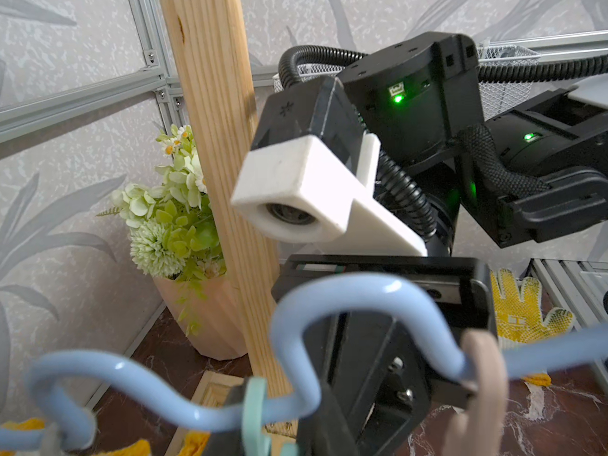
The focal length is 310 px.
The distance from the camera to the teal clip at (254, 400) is 7.0 centimeters.
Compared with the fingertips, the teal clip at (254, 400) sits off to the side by 0.6 centimeters to the left.
